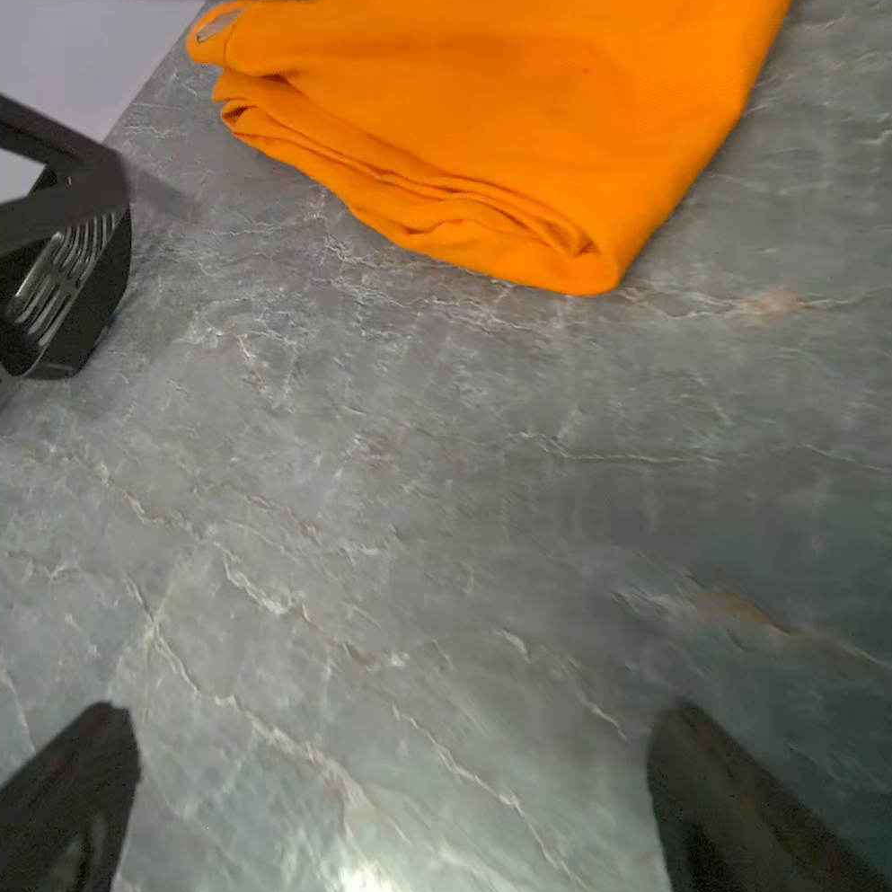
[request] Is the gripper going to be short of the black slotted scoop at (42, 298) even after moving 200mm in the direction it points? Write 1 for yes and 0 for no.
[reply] 1
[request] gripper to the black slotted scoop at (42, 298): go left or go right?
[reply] left
